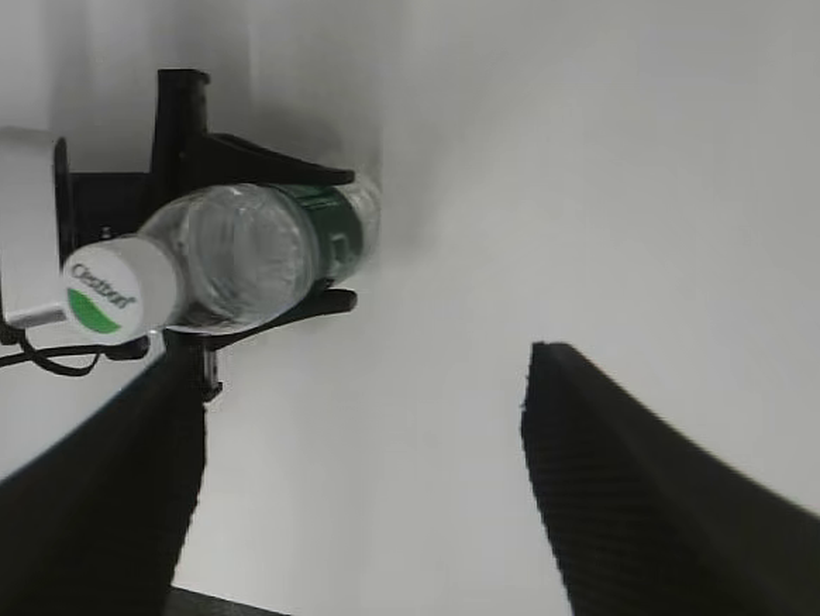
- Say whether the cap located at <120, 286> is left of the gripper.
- Yes.
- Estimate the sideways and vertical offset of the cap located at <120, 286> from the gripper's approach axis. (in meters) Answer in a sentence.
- To line the gripper up with the cap located at <120, 286> in its own frame, it should move 0.077 m to the left and 0.029 m down.
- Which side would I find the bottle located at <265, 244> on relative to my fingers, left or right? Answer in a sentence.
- From the hand's current position, the bottle located at <265, 244> is to the left.
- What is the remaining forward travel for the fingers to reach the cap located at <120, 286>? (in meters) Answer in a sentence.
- Along the tool axis, the cap located at <120, 286> sits beyond the tool tip by 0.101 m.
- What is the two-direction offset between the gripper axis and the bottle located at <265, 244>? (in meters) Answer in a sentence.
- Aligning the claw with the bottle located at <265, 244> in the gripper frame takes 0.038 m to the left and 0.042 m down.
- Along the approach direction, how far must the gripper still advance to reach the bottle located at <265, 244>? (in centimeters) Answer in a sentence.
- Along the tool axis, the bottle located at <265, 244> sits beyond the tool tip by 16.3 cm.
